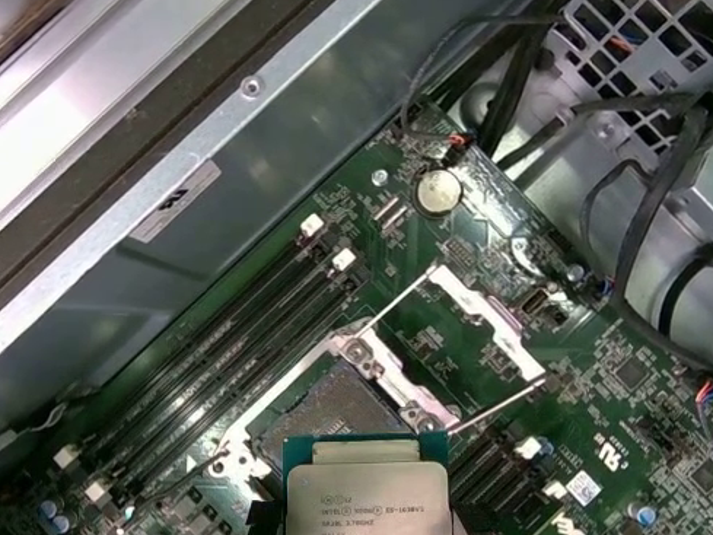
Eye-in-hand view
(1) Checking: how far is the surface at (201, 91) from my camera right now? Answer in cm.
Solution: 12.1
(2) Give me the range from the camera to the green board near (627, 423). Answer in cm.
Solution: 26.7
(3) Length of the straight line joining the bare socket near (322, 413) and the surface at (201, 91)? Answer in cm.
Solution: 17.4
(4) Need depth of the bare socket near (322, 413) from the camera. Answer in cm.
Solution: 26.0
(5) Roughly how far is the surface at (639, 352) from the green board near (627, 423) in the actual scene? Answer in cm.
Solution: 3.4
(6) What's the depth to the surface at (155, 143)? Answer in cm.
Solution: 12.1
